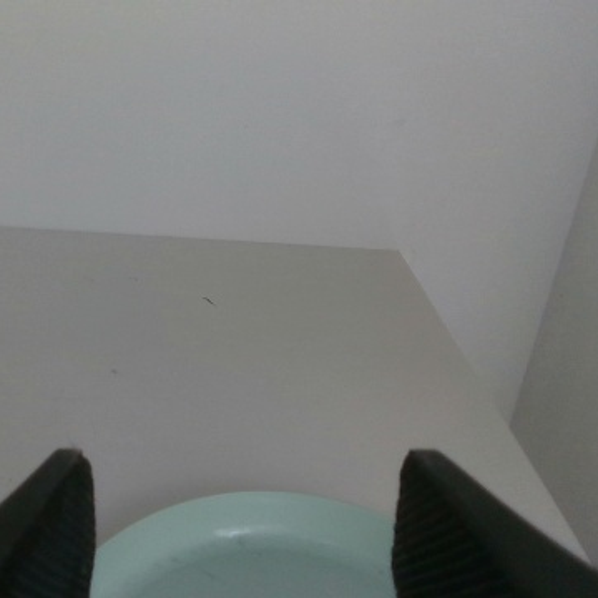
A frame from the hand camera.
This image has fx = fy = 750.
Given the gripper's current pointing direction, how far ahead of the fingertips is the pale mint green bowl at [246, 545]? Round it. Approx. 0.17 m.
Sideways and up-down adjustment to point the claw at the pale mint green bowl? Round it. Right 0.01 m, down 0.14 m.
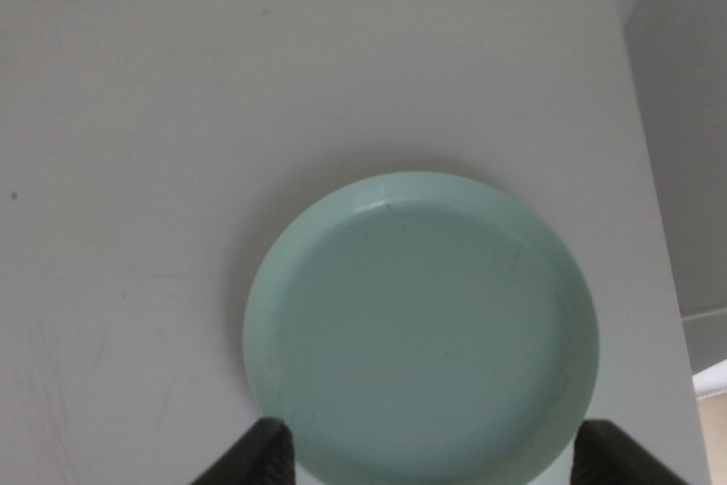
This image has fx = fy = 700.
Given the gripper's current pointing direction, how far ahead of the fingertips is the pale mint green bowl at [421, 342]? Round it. Approx. 0.24 m.
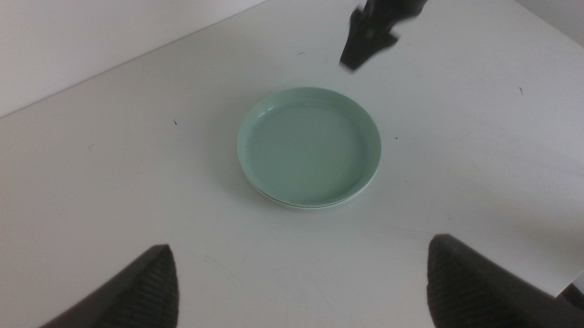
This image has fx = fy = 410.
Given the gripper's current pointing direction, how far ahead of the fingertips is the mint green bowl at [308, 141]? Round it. Approx. 0.43 m.
